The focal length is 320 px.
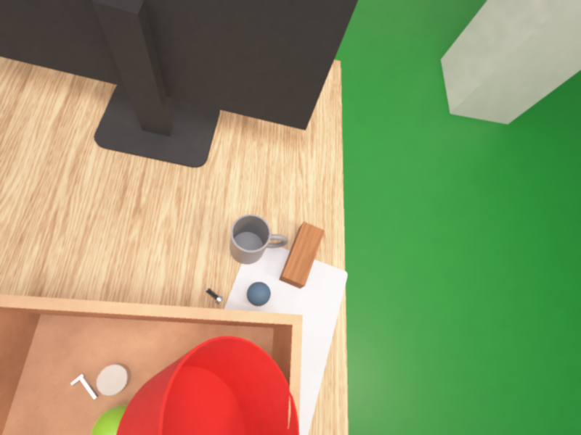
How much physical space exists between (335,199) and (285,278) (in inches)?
8.62

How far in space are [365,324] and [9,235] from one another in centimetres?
112.1

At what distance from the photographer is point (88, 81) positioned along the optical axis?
670mm

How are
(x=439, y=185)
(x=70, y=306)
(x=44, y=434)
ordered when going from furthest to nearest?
(x=439, y=185)
(x=44, y=434)
(x=70, y=306)

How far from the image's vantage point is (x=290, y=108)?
0.564m

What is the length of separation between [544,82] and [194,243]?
1.807 meters

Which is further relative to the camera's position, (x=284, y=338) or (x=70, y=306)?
(x=284, y=338)

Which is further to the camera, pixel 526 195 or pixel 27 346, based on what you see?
pixel 526 195

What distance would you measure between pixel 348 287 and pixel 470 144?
3.519 feet

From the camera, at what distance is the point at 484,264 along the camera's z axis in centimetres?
145.5

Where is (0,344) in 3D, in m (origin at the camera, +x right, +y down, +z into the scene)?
(-0.383, 0.167, 0.419)

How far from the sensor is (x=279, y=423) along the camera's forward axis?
0.381 m

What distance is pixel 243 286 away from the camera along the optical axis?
22.96 inches

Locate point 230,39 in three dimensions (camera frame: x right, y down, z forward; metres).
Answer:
(-0.085, -0.253, 0.450)

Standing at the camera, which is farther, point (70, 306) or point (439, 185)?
point (439, 185)

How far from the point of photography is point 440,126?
1.703m

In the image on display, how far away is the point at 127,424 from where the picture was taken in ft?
1.017

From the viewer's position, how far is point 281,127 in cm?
72.6

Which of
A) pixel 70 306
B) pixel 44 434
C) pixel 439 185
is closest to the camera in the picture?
pixel 70 306

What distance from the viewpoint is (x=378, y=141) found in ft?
5.195

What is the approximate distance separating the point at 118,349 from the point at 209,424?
8.60 inches

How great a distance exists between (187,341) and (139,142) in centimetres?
39.5

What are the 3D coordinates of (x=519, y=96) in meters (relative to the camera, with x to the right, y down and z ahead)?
(1.157, -0.614, 1.603)
